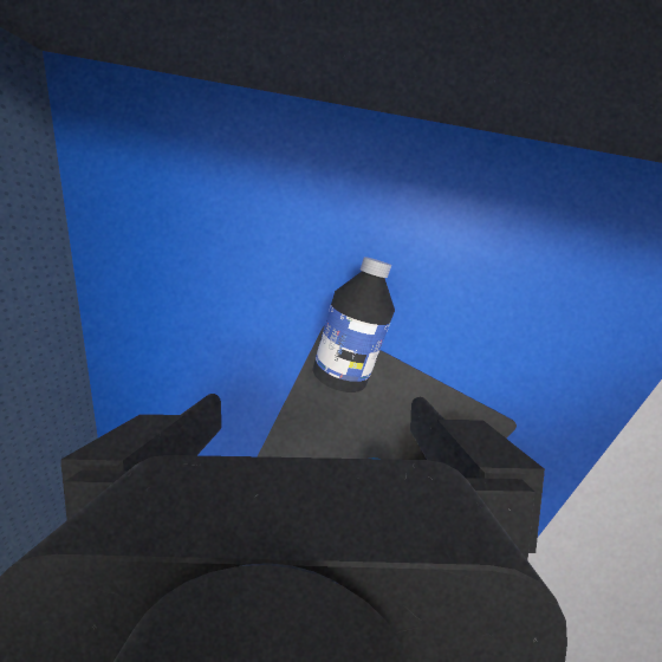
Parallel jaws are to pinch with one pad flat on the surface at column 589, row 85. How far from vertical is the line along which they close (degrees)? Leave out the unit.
90

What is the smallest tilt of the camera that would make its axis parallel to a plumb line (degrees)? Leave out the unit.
22

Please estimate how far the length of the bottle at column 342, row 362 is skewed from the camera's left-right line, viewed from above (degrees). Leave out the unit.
74

